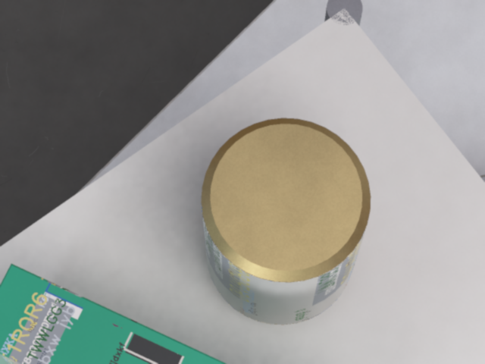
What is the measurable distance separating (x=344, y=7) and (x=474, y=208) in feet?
0.414

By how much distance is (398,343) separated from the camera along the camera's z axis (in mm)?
770

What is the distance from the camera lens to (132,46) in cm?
202.1

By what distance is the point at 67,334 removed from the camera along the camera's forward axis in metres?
0.680

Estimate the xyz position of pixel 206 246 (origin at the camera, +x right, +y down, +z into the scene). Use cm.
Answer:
(-1.7, 3.0, 72.4)

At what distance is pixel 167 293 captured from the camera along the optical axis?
777mm

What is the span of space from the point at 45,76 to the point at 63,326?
4.445 ft

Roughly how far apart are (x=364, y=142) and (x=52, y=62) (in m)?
1.263

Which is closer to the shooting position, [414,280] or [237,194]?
[237,194]

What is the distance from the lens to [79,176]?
1974 millimetres

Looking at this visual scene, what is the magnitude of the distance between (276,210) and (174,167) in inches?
5.15

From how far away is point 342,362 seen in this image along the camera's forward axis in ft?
2.518

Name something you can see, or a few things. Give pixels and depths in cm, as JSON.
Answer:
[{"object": "can", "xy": [283, 219], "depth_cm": 67.3}]

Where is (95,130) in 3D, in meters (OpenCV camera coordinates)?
(-0.188, -0.066, 1.991)

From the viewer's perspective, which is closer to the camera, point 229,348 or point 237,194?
point 237,194

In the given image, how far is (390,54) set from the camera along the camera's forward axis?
122.9cm

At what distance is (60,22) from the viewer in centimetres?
203.0
